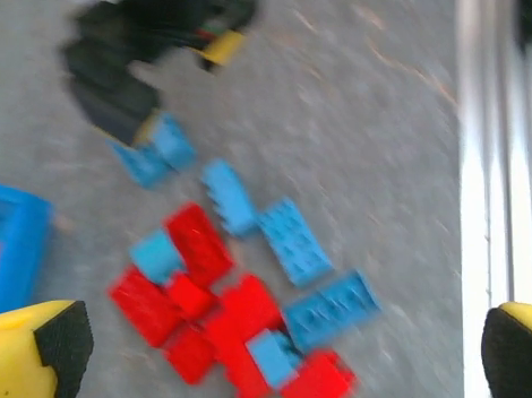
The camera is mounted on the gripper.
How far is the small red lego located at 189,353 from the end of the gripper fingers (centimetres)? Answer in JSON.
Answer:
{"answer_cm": 27}
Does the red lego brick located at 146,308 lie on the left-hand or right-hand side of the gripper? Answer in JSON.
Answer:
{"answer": "left"}
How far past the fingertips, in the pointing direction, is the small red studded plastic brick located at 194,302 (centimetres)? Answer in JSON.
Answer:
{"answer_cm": 18}
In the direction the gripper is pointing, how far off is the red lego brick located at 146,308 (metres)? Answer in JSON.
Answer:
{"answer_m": 0.19}
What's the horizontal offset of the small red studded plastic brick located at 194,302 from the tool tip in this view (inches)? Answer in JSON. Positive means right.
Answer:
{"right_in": -3}
